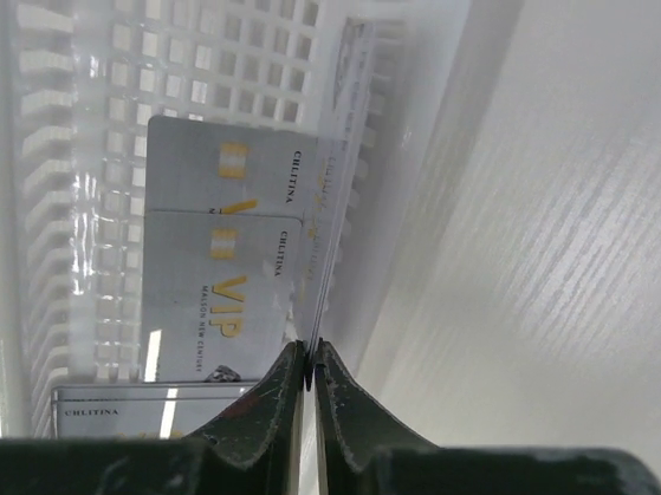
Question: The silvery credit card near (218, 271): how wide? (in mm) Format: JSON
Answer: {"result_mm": 50}

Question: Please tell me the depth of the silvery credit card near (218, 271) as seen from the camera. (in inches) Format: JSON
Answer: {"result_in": 6.1}

